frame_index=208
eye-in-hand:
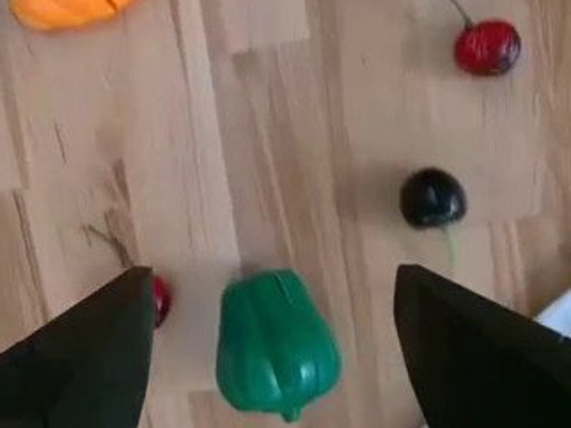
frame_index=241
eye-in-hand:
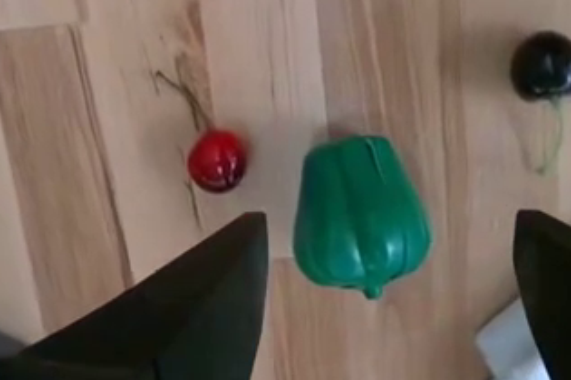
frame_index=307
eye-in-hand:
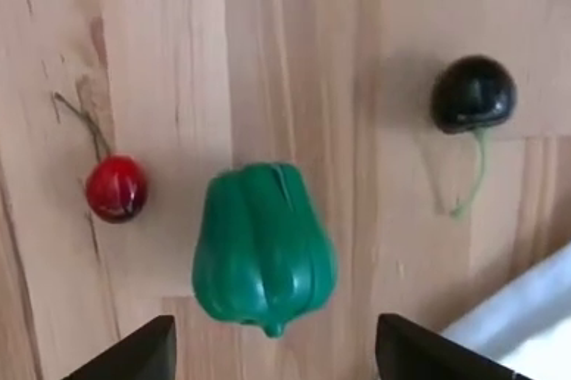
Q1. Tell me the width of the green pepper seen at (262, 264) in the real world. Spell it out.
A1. five centimetres

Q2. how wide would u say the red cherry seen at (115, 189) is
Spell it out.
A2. two centimetres

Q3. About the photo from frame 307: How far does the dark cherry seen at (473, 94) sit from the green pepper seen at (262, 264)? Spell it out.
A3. nine centimetres

